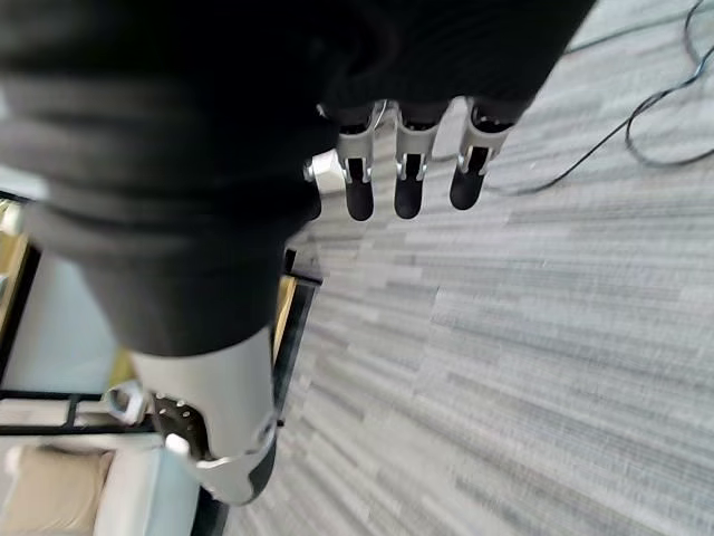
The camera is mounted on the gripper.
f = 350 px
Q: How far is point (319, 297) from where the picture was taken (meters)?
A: 1.170
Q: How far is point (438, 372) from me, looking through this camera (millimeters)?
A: 760
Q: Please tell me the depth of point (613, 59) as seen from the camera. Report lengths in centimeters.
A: 63.5
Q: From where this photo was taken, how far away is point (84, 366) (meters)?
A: 1.087
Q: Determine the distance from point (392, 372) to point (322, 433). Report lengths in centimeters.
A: 30.7
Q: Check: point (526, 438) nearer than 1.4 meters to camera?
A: Yes.
